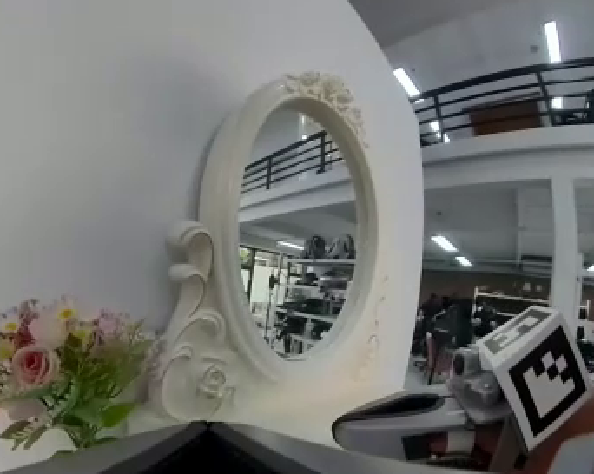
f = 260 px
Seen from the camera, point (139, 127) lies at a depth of 35.0 cm.
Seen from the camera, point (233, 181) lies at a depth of 40.2 cm.
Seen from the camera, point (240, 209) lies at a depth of 44.2 cm.
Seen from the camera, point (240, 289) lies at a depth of 39.2 cm.
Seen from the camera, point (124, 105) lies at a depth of 33.4 cm.
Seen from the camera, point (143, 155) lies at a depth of 35.0 cm.
